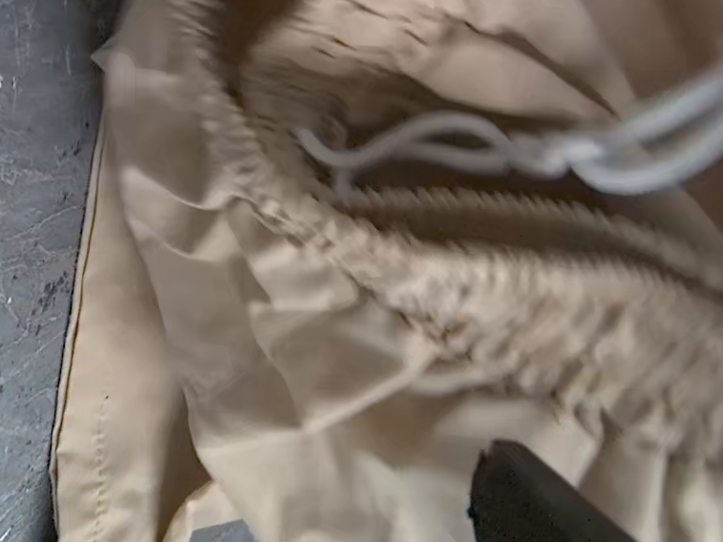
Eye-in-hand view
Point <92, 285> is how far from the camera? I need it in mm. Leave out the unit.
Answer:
250
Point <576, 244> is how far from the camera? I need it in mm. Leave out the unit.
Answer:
164
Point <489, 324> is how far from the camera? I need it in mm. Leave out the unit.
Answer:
164
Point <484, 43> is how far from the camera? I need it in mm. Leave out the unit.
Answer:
160
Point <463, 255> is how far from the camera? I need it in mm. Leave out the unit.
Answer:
154
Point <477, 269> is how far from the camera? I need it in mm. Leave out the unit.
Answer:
155
